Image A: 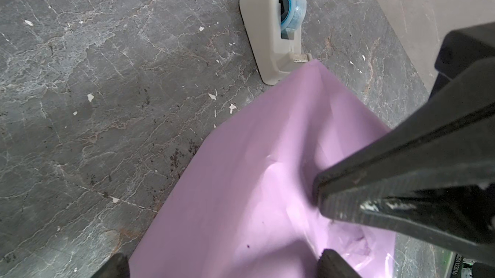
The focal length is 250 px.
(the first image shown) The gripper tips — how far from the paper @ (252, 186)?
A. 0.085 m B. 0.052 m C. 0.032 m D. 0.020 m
C
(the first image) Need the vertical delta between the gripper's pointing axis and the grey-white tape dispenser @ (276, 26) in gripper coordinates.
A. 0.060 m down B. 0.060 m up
B
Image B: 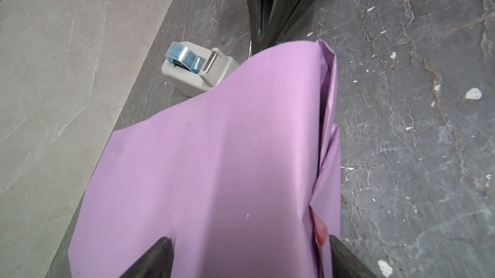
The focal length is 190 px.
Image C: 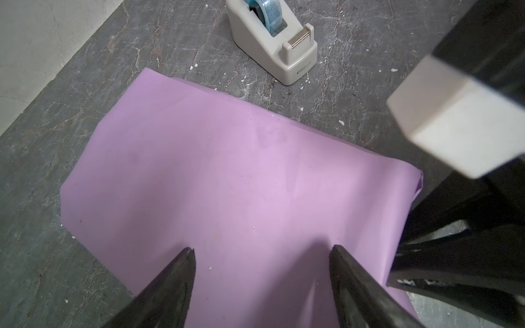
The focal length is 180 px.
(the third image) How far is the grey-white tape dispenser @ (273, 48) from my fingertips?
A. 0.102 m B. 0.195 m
B
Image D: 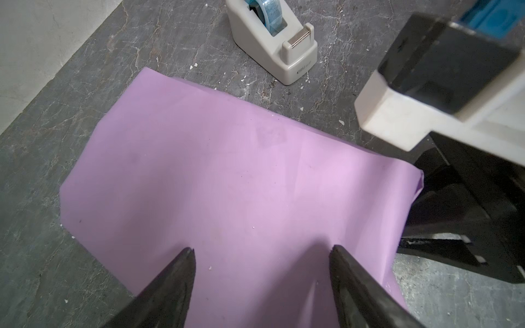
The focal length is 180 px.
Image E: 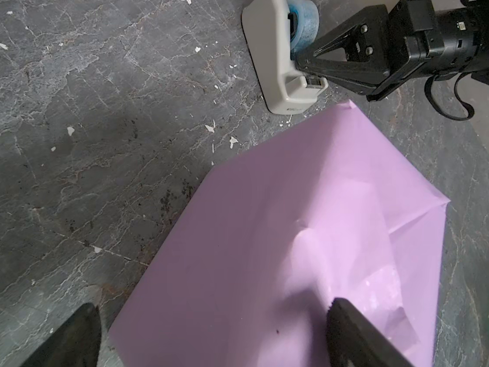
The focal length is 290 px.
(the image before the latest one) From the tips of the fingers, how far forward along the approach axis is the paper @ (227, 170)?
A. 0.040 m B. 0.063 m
A
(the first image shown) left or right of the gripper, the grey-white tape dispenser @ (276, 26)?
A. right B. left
A
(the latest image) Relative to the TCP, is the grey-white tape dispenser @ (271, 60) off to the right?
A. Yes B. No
A
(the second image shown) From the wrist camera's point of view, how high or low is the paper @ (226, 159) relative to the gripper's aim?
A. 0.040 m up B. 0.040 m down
A
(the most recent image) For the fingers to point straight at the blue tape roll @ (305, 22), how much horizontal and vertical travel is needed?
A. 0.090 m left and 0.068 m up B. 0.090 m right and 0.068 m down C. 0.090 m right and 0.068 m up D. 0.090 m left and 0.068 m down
C
